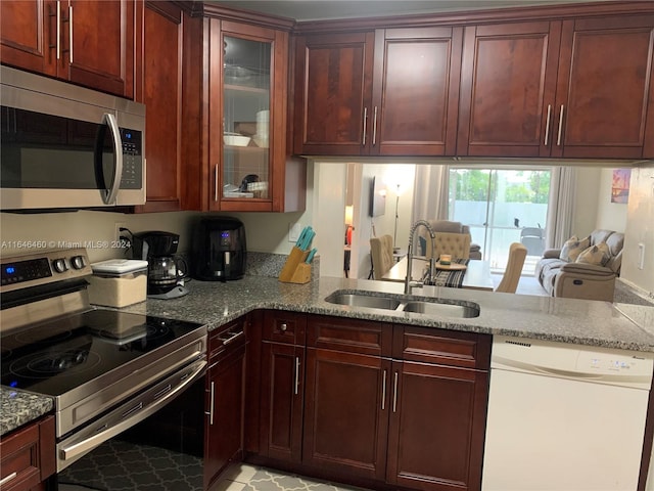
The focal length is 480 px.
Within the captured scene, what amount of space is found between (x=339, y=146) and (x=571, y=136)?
114 cm

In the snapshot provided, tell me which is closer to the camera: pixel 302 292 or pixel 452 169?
pixel 302 292

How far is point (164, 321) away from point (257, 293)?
64 cm

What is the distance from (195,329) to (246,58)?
1.50 metres

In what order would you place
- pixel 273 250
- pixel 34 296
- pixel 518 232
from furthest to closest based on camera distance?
pixel 518 232 > pixel 273 250 > pixel 34 296

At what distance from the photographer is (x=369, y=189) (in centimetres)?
680

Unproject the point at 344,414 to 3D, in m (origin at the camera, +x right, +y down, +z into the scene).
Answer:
(0.08, 0.80, 2.25)

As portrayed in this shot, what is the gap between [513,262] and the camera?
4.20 m

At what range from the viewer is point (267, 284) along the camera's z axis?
275 cm

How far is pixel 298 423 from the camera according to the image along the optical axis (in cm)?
232

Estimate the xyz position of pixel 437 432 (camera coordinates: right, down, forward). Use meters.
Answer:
(0.49, 0.83, 2.12)

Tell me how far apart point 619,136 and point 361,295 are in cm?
148

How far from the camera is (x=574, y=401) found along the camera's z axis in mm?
1963

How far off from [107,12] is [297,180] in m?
1.34

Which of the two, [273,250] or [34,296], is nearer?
[34,296]

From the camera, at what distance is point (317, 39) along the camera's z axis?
2576 mm

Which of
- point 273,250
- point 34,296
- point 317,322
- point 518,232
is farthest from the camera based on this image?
point 518,232

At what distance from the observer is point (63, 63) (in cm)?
158

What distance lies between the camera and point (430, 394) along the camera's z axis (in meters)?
2.12

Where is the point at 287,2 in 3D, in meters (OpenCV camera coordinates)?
(-0.20, -1.26, 2.47)

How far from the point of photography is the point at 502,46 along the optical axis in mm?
2316

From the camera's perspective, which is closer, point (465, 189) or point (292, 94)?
point (292, 94)

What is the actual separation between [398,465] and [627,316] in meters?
1.29
